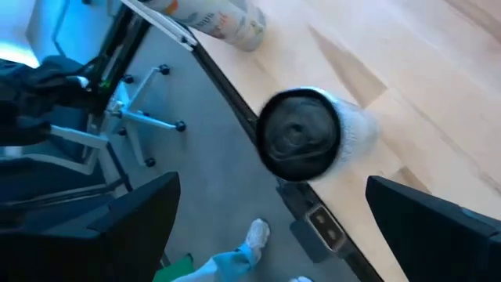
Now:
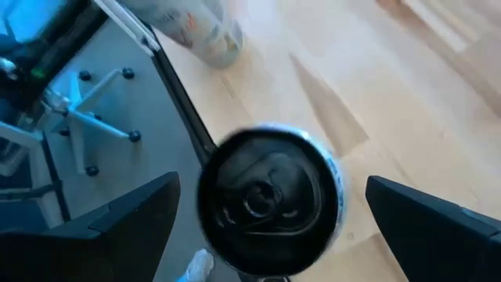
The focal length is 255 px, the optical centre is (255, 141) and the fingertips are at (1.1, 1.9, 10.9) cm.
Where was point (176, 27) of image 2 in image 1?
[212, 25]
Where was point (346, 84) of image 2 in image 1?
[361, 44]
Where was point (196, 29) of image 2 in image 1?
[227, 23]
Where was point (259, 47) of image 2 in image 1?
[280, 25]
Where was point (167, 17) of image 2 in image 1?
[205, 20]
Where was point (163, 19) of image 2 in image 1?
[202, 22]
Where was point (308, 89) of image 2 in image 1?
[328, 54]
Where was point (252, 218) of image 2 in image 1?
[291, 147]
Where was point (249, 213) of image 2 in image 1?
[288, 145]
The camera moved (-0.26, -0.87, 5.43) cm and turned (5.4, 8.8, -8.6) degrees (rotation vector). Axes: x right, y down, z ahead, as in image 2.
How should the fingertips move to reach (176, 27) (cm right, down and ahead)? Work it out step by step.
In image 1: (212, 25)
Lens distortion: small
Corrected for the turn = (212, 25) rotated by (-5.4, -8.8, 8.6) degrees = (189, 42)
Shift in y = 42 − 27 = 15 px
Pixels from centre = 42 − 141 = -99 px
Depth = (focal length × move down − pixels from centre × move ahead) / shift = (255 × (-0.87) − (-99) × 5.43) / 15 = (-221.85 − (-537.57)) / 15 = 315.72 / 15 = 21.0 cm
Right of the camera ≈ -6.6 cm
Down from the camera ≈ -9.6 cm
From the fingertips = (right, down, depth) − fingertips = (-6.6, -9.6, 21.0) − (1.1, 1.9, 10.9) = (-7.7, -11.5, 10.1) cm
Is that point where the fingertips would close? no
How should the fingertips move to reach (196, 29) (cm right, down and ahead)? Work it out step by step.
In image 1: (227, 23)
Lens distortion: small
Corrected for the turn = (227, 23) rotated by (-5.4, -8.8, 8.6) degrees = (205, 43)
Shift in y = 43 − 29 = 14 px
Pixels from centre = 43 − 141 = -98 px
Depth = (focal length × move down − pixels from centre × move ahead) / shift = (255 × (-0.87) − (-98) × 5.43) / 14 = (-221.85 − (-532.14)) / 14 = 310.29 / 14 = 22.2 cm
Right of the camera = (x − centre x) × depth / focal length = (196 − 255) × 22.2 / 255 = -5.1 cm
Down from the camera = (y − centre y) × depth / focal length = (29 − 141) × 22.2 / 255 = -9.8 cm
From the fingertips = (right, down, depth) − fingertips = (-5.1, -9.8, 22.2) − (1.1, 1.9, 10.9) = (-6.2, -11.7, 11.3) cm
Is that point where the fingertips would close? no
